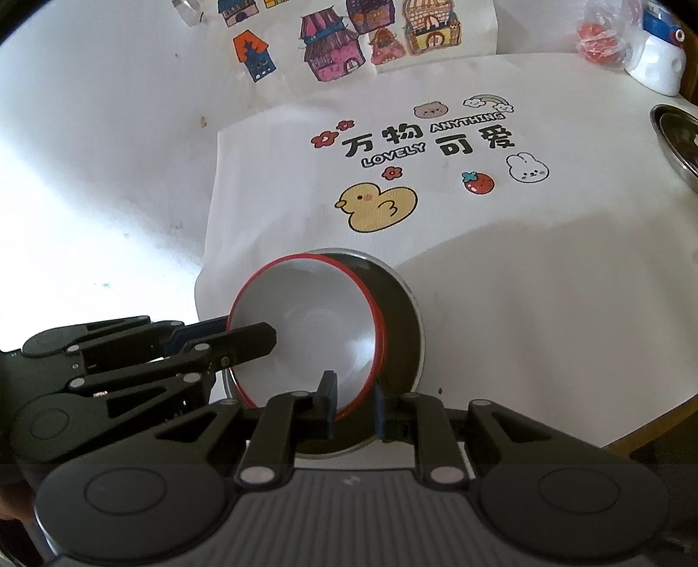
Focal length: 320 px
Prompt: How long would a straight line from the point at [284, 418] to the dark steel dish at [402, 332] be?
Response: 0.085 m

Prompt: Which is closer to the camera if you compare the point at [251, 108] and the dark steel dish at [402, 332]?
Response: The dark steel dish at [402, 332]

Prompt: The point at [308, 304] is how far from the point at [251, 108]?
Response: 0.395 m

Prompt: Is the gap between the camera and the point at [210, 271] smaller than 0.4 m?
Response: Yes

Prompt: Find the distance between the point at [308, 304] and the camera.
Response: 0.168 m

